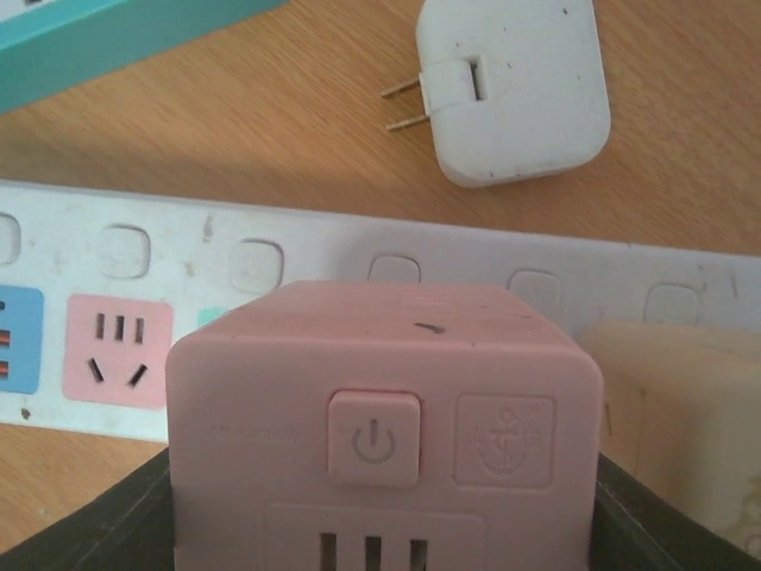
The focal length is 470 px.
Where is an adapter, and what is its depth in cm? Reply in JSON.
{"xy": [387, 427], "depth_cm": 6.2}
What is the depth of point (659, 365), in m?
0.095
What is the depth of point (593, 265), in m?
0.138
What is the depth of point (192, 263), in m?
0.142
